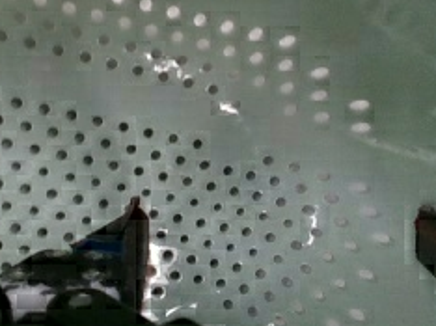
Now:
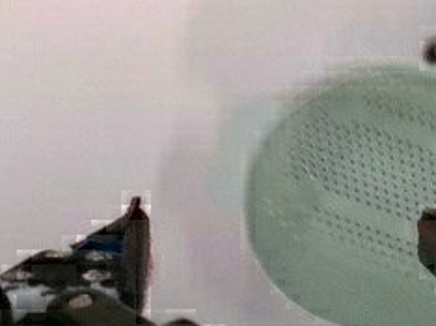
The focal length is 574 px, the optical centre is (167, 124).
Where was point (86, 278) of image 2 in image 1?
on the gripper
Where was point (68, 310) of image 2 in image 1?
on the gripper
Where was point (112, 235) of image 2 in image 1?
on the gripper
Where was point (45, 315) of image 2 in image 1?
on the gripper
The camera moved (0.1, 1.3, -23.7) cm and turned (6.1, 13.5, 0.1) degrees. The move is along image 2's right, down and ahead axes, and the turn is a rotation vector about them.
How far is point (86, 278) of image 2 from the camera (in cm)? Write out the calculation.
In image 1: it moves with the camera, so can't triangulate
Depth ≈ 11.5 cm
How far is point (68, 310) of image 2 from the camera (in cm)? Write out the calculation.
In image 1: it moves with the camera, so can't triangulate
Depth ≈ 10.0 cm
